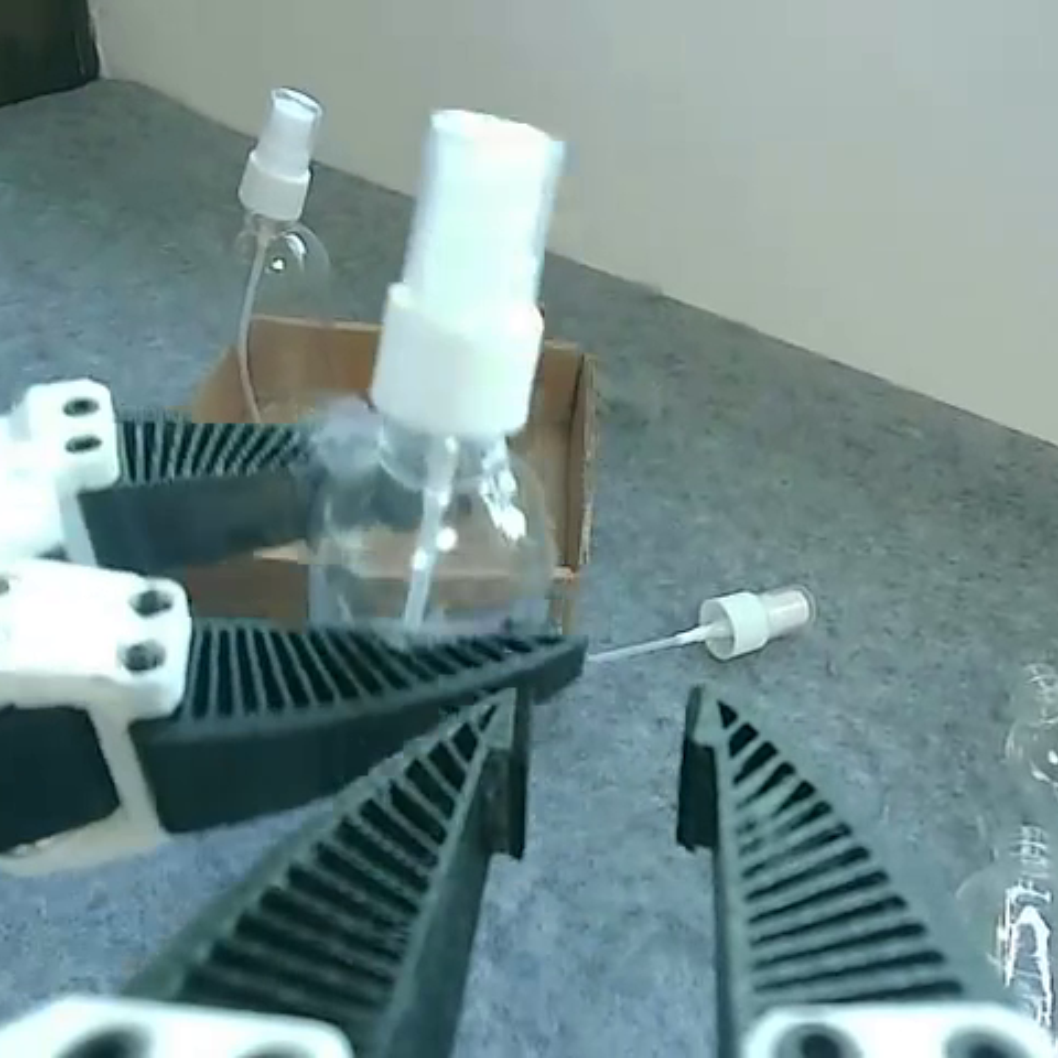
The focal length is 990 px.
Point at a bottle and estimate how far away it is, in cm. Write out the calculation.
Pixel: (287, 258)
Endpoints: (238, 253), (326, 255)
Span in pixels = sqrt((326 - 238)**2 + (255 - 253)**2) = 88 px
Physical span ~ 3.2 cm
Depth = focal length * physical span / span in pixels = 990 * 3.2 / 88 = 36.0 cm
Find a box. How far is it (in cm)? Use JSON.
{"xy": [307, 362], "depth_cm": 43.6}
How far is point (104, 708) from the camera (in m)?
0.129
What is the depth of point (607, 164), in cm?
55.0
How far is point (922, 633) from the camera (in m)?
0.391
